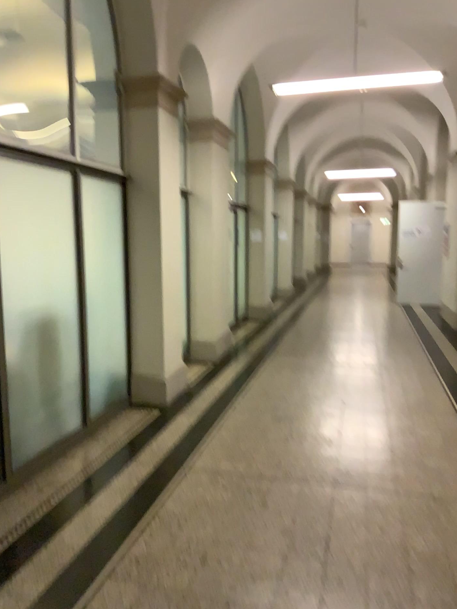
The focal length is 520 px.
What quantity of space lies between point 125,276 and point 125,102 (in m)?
1.61

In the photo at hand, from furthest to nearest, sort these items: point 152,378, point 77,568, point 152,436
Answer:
point 152,378, point 152,436, point 77,568

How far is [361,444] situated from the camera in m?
4.20

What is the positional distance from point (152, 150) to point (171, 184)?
14.5 inches

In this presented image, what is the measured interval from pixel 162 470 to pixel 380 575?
5.60 ft

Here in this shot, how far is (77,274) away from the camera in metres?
3.98

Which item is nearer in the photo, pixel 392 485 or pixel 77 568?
pixel 77 568

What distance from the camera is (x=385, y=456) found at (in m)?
3.98

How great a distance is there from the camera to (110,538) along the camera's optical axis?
2.87 metres

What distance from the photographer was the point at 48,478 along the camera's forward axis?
3551 millimetres

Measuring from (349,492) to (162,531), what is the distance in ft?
4.12

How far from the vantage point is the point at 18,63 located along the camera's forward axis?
10.5 feet

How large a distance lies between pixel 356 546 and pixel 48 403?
7.36 ft

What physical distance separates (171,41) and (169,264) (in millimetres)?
2094

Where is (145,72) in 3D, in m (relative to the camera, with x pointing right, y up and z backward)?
(-0.76, 2.11, -4.65)

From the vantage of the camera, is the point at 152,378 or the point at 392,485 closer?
the point at 392,485

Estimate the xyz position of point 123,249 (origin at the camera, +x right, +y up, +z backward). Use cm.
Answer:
(-98, 51, -481)

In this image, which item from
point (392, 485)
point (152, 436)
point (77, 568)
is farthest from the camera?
point (152, 436)

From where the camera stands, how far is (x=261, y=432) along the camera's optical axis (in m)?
4.46

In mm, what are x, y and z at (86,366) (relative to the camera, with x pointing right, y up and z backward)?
(-1149, -503, -4190)

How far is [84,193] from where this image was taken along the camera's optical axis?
4047 millimetres

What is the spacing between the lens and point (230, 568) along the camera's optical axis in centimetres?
261

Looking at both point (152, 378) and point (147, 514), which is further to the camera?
point (152, 378)
